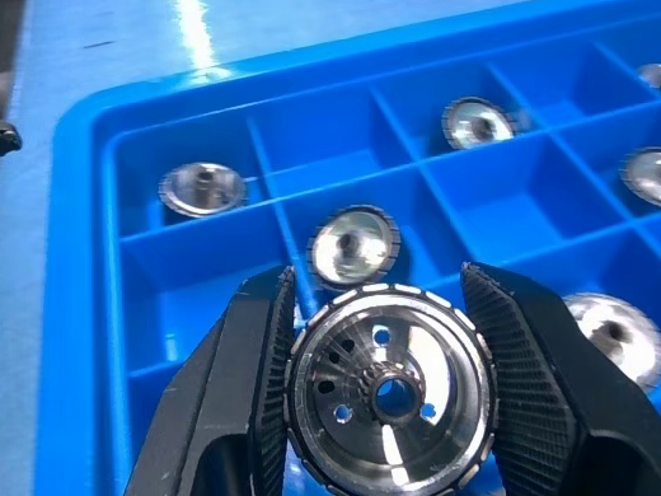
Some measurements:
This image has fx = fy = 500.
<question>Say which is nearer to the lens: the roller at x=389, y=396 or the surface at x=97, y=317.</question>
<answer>The roller at x=389, y=396</answer>
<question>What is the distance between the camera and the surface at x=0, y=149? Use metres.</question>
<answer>0.136 m</answer>
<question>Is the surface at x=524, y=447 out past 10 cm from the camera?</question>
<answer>No</answer>
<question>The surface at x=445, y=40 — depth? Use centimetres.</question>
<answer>20.0 cm</answer>
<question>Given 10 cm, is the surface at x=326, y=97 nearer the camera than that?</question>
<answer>No</answer>
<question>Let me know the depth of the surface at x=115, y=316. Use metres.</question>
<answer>0.136 m</answer>
